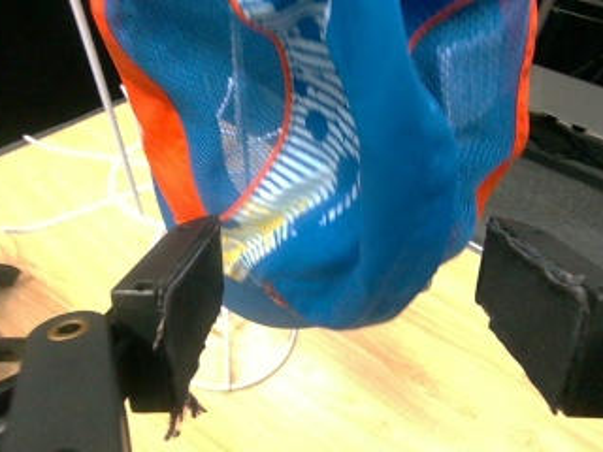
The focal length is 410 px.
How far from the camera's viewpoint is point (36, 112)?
147.5cm

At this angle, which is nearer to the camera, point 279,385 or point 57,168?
point 279,385

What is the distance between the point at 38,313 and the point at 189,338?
1.402 feet

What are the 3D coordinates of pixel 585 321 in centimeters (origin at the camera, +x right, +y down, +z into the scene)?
(4.7, 1.6, 6.6)

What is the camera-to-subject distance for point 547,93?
1.419 m

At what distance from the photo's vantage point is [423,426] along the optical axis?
36.2cm

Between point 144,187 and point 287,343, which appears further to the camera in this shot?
point 144,187

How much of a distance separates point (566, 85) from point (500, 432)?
4.629 feet

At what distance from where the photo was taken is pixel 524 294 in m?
0.081

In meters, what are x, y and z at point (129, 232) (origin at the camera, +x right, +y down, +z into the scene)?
(-0.210, 0.008, 0.504)

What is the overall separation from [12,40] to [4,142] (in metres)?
0.352

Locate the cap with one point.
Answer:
(355, 159)

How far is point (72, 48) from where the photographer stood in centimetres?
144.6

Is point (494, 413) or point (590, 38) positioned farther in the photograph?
point (590, 38)

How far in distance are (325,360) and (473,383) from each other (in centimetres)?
14.6

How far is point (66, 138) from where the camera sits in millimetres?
628

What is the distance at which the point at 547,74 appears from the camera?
138.8 cm

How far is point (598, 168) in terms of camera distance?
1650 millimetres
